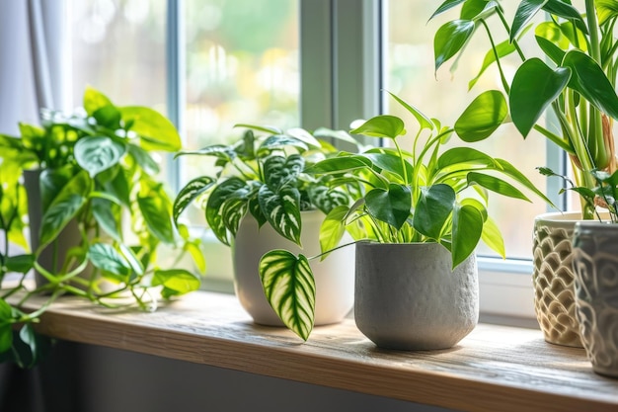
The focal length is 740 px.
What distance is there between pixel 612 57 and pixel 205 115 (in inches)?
34.1

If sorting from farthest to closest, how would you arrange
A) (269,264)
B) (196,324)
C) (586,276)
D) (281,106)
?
(281,106), (196,324), (269,264), (586,276)

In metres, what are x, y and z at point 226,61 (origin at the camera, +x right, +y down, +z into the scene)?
(-0.17, -0.29, 1.49)

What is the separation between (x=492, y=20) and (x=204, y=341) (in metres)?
0.65

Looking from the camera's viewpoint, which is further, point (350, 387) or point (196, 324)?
point (196, 324)

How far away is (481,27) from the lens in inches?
44.5

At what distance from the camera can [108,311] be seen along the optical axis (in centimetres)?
121

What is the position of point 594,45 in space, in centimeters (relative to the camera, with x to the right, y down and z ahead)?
(32, -18, 83)

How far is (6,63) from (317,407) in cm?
90

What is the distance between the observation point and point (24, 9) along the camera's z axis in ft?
4.83

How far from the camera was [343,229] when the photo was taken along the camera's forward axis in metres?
0.98

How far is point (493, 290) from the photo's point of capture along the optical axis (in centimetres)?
112

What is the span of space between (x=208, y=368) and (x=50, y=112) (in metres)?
0.53

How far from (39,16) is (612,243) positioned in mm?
1203

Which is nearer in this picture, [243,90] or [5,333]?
[5,333]

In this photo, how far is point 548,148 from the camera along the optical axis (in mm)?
1086

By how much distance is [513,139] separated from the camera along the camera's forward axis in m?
1.12

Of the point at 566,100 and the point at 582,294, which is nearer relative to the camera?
the point at 582,294

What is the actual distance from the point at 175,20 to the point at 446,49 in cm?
91

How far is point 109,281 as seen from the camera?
53.6 inches

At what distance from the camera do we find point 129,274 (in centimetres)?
122

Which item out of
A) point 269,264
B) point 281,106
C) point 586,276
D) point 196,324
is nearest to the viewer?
point 586,276

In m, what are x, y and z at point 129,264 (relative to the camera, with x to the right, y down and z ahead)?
(-0.29, 0.10, 1.21)
